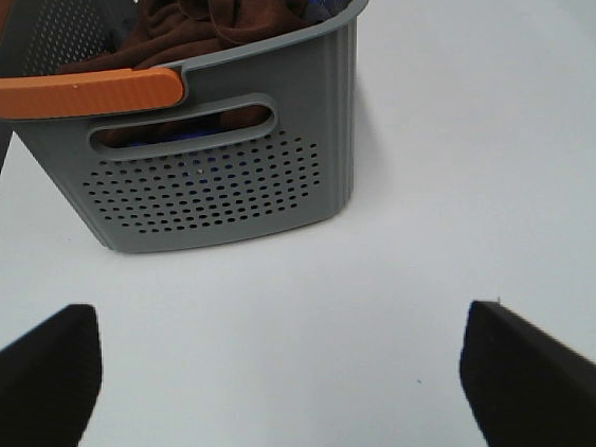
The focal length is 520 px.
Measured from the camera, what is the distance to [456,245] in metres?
0.428

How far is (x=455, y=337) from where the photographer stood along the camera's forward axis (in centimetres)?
38.2

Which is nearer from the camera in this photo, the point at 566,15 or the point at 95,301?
the point at 95,301

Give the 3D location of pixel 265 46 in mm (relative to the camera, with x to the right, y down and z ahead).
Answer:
(-18, -100, 290)

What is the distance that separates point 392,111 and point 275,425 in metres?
0.324

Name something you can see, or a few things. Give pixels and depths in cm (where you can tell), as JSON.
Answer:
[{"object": "grey basket", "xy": [209, 194], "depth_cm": 38.5}, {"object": "towel", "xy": [209, 19]}]

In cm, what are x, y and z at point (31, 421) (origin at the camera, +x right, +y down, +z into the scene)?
(-4.5, 3.3, 8.9)

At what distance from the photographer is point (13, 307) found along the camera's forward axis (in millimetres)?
433

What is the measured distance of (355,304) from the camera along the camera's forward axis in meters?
0.405

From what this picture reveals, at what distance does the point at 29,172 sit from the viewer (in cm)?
53.1

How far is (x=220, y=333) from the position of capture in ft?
1.313

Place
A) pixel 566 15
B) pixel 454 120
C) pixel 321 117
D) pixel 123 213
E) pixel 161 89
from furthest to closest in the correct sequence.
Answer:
1. pixel 566 15
2. pixel 454 120
3. pixel 123 213
4. pixel 321 117
5. pixel 161 89

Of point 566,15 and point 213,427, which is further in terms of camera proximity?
point 566,15

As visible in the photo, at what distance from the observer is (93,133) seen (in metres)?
0.336

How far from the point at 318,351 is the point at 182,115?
7.58 inches

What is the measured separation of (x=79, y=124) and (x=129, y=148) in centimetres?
3.5

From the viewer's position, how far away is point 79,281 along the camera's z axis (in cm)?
44.2

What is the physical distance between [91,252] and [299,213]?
0.189 metres
